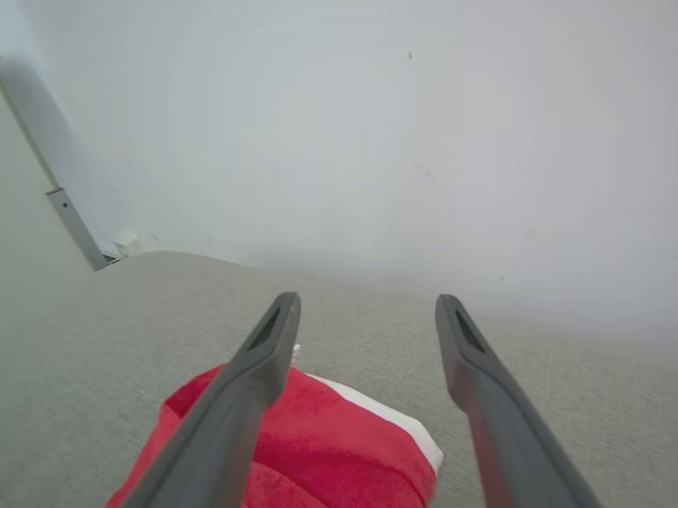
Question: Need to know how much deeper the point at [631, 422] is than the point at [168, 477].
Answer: 17.5 cm

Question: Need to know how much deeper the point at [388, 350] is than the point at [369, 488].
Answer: 13.8 cm

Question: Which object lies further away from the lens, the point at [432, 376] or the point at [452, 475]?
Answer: The point at [432, 376]

